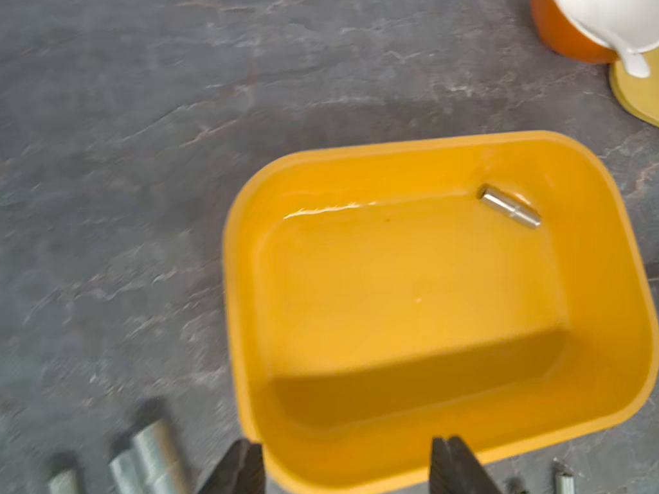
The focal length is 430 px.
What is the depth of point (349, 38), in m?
0.34
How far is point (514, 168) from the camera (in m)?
0.31
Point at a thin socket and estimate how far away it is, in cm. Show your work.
Pixel: (493, 197)
Edge pixels: (479, 189), (540, 223)
Span in the image = √((540 - 479)² + (223 - 189)²) = 70 px
True span ≈ 5.1 cm
Depth = focal length × true span / span in the image = 430 × 5.1 / 70 = 31.3 cm
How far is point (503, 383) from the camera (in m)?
0.29
